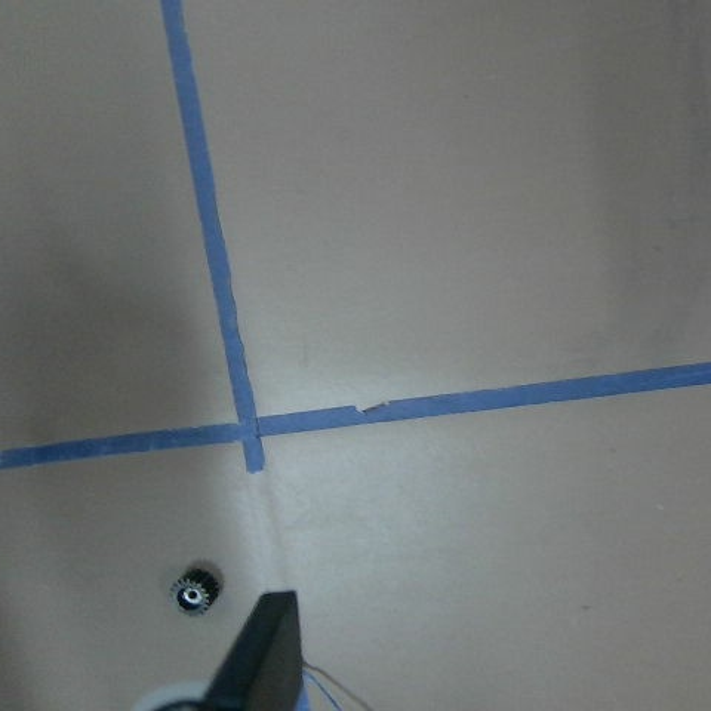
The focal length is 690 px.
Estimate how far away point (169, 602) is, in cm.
36.1
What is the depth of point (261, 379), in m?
0.334
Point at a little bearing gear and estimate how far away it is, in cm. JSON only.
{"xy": [194, 591], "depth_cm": 35.7}
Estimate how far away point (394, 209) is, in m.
0.313
